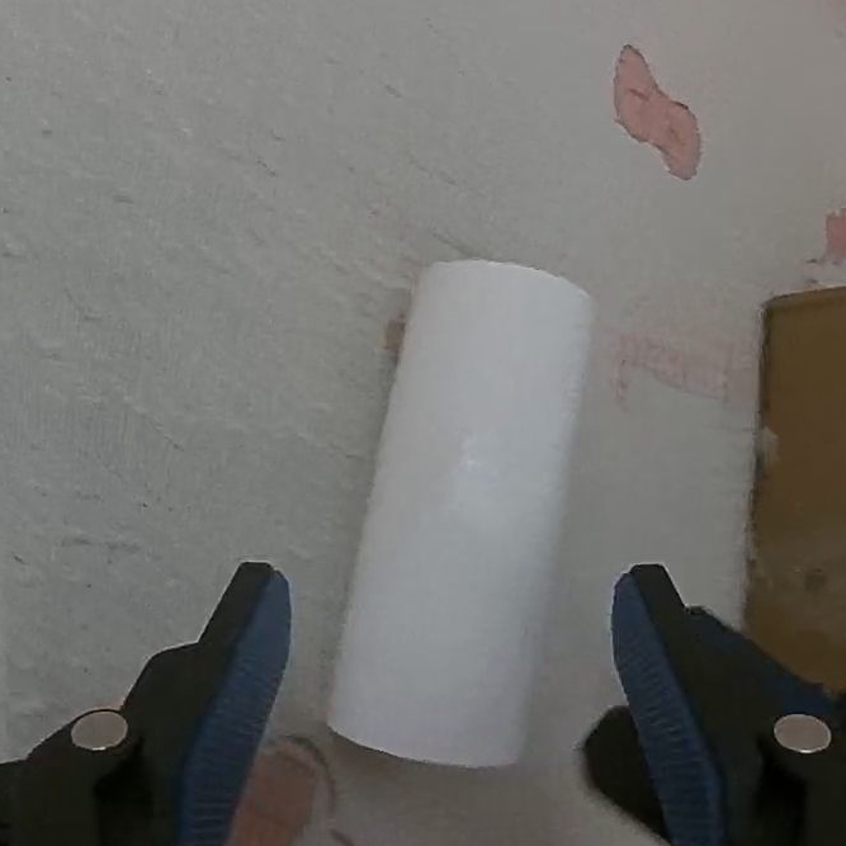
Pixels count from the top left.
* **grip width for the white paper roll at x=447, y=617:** 1.5 in
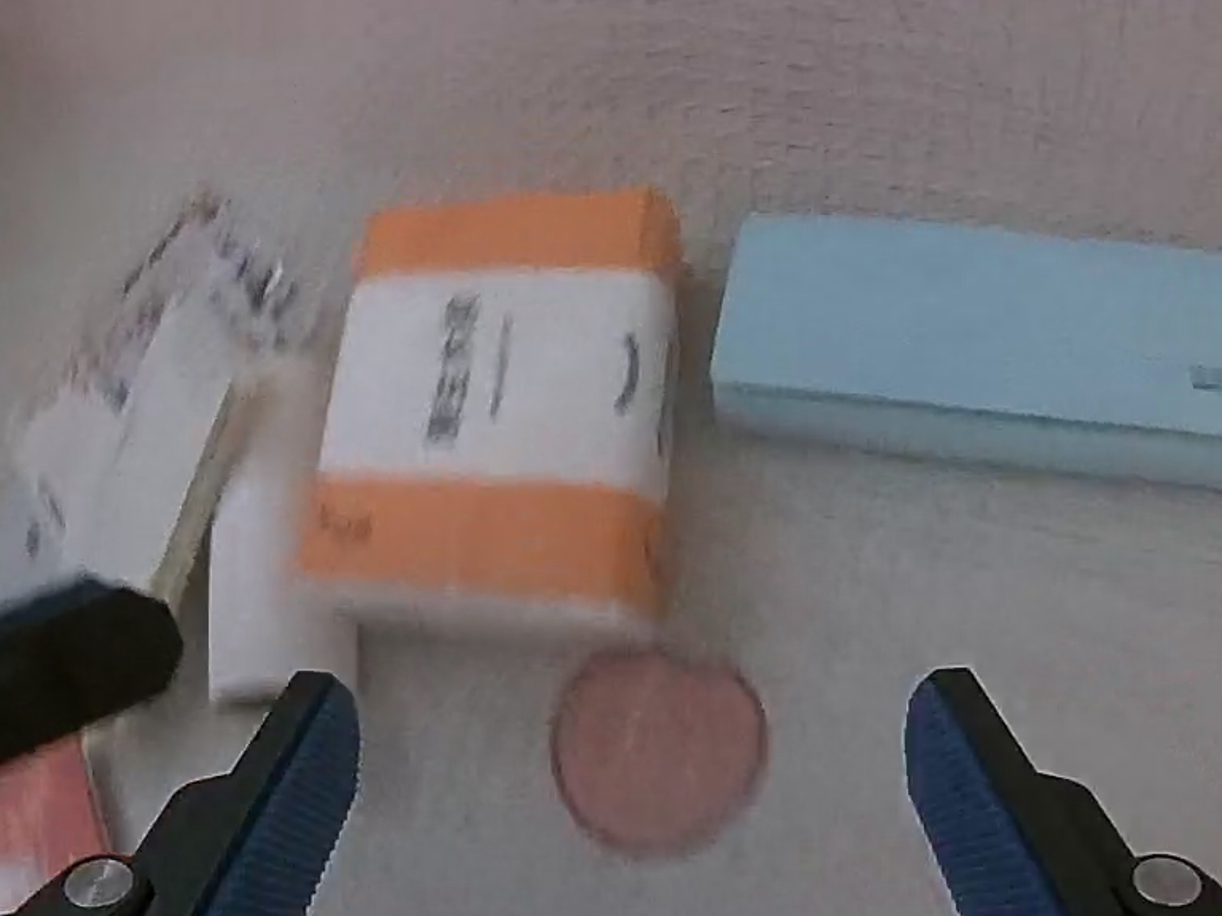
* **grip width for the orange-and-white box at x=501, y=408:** 3.5 in
